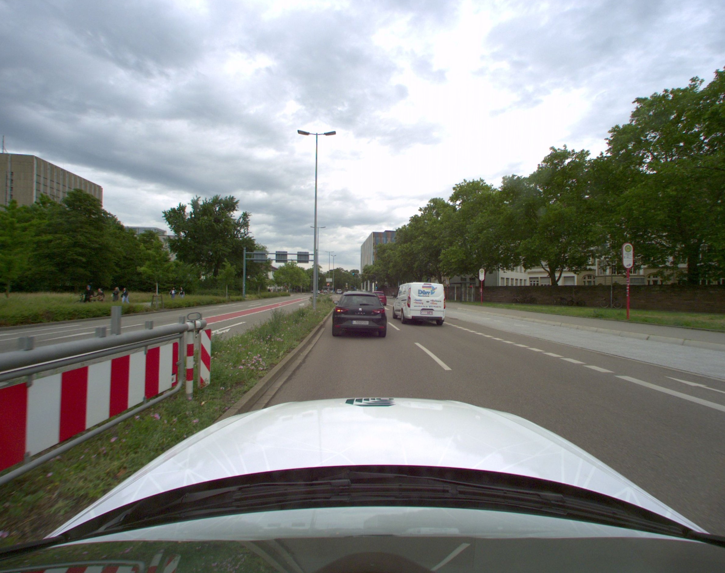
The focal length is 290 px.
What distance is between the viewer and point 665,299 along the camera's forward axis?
85.6 feet

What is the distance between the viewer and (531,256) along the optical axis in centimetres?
3145

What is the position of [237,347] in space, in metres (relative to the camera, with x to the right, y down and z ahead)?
(-2.66, 1.28, 6.30)

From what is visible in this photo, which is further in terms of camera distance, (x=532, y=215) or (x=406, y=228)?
(x=406, y=228)

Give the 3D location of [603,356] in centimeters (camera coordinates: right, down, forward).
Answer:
(581, 166, 705)

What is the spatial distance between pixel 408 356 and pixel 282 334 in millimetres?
3640

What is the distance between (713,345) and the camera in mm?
7791

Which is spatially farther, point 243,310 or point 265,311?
point 243,310

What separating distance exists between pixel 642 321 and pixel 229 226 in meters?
53.3

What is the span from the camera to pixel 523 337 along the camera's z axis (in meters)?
10.5

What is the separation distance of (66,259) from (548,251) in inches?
1822

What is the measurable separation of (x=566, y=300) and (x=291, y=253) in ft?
120

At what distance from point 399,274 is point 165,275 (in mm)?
48292

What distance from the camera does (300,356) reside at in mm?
6699

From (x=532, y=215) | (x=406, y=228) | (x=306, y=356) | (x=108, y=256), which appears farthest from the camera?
(x=406, y=228)

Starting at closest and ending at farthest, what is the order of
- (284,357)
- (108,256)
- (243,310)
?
1. (284,357)
2. (243,310)
3. (108,256)

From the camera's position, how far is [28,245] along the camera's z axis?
23.9m

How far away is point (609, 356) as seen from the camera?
23.1ft

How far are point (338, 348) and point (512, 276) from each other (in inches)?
2424

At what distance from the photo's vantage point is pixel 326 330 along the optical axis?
1061 cm

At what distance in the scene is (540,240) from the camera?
1166 inches

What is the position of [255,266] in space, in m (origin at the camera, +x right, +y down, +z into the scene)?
(-25.05, -4.50, 69.26)

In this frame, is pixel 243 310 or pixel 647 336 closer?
pixel 647 336
